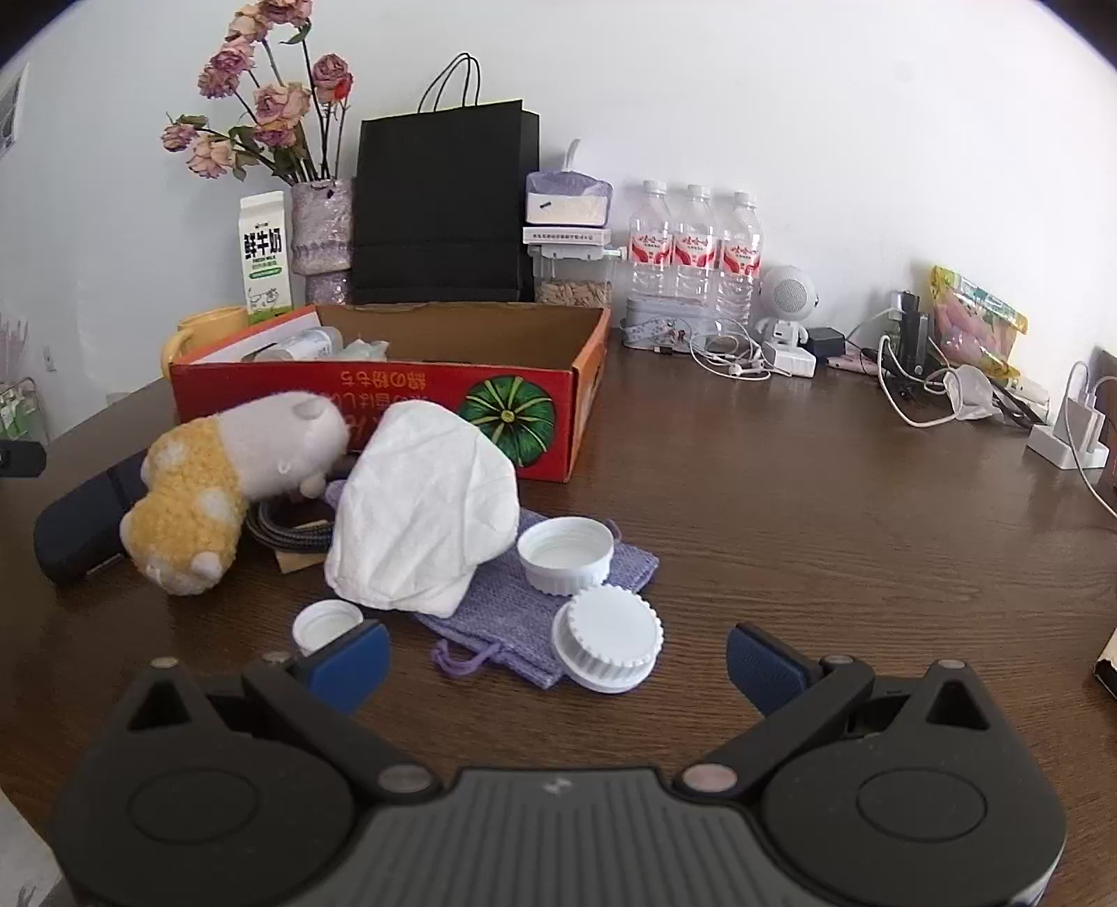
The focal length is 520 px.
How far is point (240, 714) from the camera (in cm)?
7.2
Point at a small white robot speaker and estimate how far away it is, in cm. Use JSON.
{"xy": [789, 294], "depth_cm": 61.8}
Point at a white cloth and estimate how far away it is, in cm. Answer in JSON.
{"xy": [428, 505], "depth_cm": 22.4}
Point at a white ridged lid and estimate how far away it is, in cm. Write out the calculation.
Pixel: (607, 634)
Edge pixels: (573, 598), (643, 679)
Apparent size = √((643 − 573)² + (679 − 598)²) = 107 px
Real size ≈ 4.0 cm
Depth = focal length × real size ÷ apparent size = 520 × 4.0 ÷ 107 = 19.4 cm
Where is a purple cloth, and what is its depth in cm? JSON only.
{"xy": [502, 618], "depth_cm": 20.4}
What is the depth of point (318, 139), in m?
0.60
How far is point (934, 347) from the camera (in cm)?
60.4
